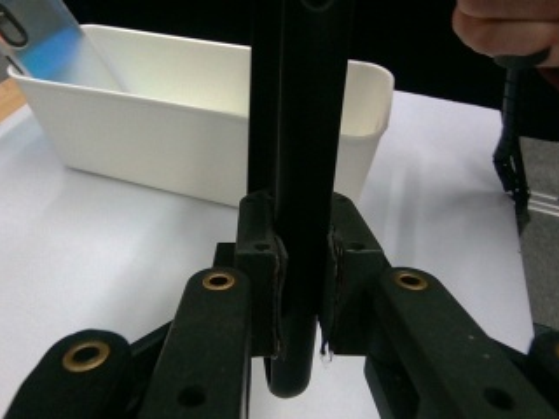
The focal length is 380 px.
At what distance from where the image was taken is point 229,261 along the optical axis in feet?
0.30

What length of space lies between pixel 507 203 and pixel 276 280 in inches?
12.60

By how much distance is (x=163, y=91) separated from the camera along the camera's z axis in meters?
0.35

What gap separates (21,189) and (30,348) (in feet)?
0.51

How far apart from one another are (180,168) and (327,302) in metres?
0.23

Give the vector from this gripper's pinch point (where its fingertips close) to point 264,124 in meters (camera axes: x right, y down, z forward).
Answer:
(-0.007, -0.033, 0.001)

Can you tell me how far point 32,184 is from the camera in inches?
12.57

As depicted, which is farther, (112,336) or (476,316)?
(476,316)

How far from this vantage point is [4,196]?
1.011 feet

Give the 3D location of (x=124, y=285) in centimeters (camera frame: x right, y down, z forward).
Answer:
(-10.8, 5.3, 25.8)

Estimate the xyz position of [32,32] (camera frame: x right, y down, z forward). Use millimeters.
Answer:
(-189, -136, 277)

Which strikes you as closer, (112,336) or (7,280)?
(112,336)

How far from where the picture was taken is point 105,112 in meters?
0.27

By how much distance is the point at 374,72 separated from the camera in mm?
288

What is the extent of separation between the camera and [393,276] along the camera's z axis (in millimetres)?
76

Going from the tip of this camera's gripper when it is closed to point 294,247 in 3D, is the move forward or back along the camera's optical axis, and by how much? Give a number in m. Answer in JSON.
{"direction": "back", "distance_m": 0.031}

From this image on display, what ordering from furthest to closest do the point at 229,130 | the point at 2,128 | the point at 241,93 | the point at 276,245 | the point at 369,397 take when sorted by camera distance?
1. the point at 2,128
2. the point at 241,93
3. the point at 229,130
4. the point at 369,397
5. the point at 276,245

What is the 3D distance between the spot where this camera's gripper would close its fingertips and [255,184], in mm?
27

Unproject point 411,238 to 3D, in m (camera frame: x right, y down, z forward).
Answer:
(0.102, 0.022, 0.301)

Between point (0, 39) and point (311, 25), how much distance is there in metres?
0.29

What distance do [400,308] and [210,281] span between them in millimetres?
35

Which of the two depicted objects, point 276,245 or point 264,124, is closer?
point 276,245

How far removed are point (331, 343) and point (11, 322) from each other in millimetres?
242

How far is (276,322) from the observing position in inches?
3.23

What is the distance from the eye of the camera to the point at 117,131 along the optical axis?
0.906 ft

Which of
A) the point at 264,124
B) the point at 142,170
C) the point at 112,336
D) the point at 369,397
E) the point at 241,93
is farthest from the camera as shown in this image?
the point at 241,93

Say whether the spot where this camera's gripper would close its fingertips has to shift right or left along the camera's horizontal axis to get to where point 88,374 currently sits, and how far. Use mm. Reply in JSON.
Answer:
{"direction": "left", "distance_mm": 30}
